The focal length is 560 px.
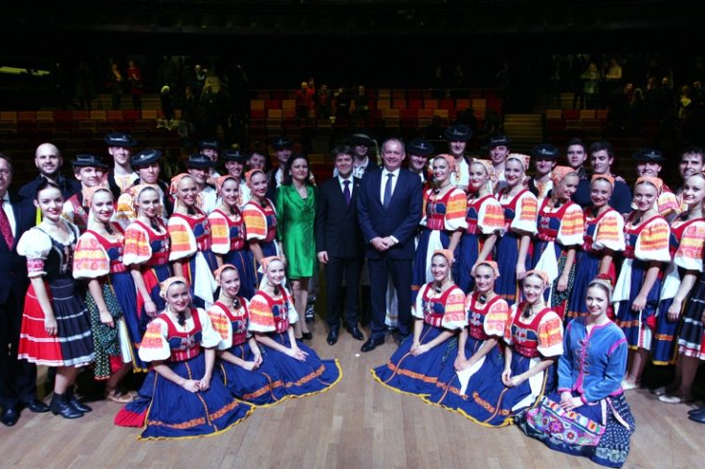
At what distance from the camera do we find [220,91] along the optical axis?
10730 millimetres

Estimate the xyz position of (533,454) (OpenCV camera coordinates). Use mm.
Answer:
(1069, 1294, 3234)

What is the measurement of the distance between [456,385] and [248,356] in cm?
150

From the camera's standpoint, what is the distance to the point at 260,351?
409cm

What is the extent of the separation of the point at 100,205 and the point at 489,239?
2651 mm

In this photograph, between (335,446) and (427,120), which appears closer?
(335,446)

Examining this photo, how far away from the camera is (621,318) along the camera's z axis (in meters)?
3.77

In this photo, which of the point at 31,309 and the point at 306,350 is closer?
the point at 31,309

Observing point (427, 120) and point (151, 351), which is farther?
point (427, 120)

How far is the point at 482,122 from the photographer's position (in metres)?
12.2

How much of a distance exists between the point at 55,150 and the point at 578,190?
3883 millimetres

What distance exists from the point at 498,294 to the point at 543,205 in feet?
2.50

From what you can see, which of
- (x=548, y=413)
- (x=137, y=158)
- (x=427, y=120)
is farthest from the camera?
(x=427, y=120)

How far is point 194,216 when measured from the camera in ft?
13.4

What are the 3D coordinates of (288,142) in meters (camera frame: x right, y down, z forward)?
(-0.57, -0.84, 5.15)

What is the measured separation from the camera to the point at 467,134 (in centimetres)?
451

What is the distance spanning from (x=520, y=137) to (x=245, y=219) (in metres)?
9.47

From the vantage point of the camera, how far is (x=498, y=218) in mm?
4130

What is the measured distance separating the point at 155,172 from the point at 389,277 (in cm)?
211

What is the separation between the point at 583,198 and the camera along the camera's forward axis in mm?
4508

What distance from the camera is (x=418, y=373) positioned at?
13.5ft

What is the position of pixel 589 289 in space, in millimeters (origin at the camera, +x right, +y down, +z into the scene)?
(1358, 316, 3110)

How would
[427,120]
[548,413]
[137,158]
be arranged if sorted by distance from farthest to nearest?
[427,120] → [137,158] → [548,413]
